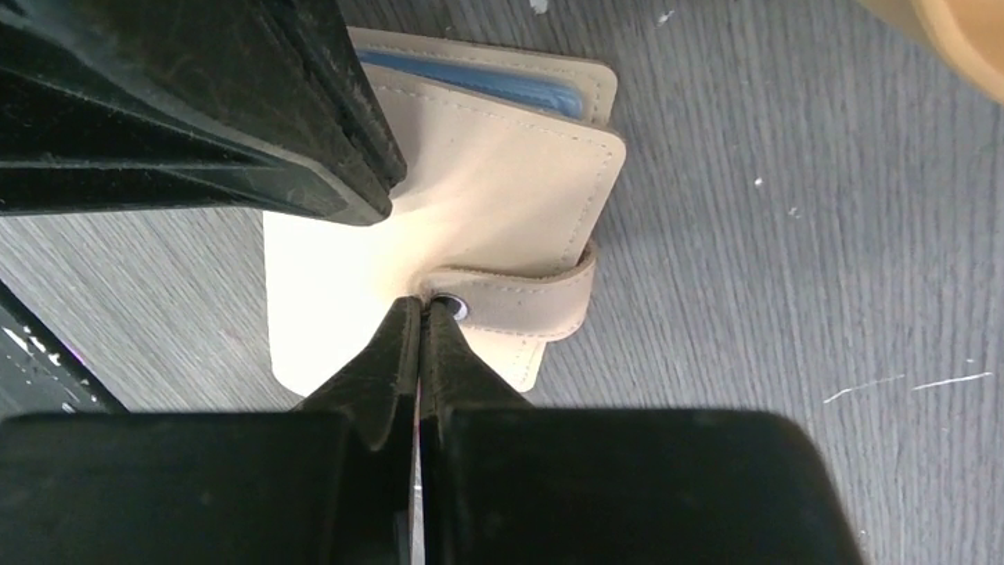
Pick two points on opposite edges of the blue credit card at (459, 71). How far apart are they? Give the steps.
True span ~ 4.3 cm
Edges: (386, 52), (582, 105)
Span in the image = sqrt((582 - 386)**2 + (105 - 52)**2) = 203 px
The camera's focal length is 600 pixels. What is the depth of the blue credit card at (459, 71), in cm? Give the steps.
Depth = focal length * true span / span in the image = 600 * 4.3 / 203 = 12.7 cm
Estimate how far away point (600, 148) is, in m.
0.125
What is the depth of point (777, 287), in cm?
15.0
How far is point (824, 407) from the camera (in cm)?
17.1
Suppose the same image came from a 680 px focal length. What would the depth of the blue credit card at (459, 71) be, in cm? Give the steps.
Depth = focal length * true span / span in the image = 680 * 4.3 / 203 = 14.4 cm
